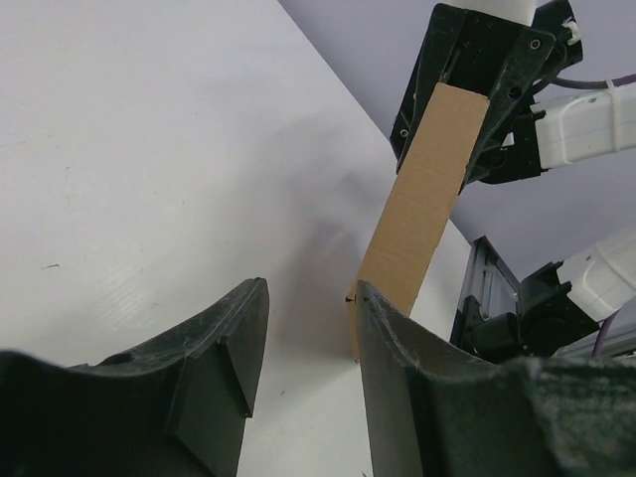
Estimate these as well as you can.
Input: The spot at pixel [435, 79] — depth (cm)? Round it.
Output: 26 cm
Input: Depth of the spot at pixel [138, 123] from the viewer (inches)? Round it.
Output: 13 in
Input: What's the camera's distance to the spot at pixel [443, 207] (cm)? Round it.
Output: 20 cm
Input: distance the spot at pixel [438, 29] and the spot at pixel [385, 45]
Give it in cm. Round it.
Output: 47 cm
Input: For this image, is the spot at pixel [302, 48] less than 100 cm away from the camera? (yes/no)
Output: yes
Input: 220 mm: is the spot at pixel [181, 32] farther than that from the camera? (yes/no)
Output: yes
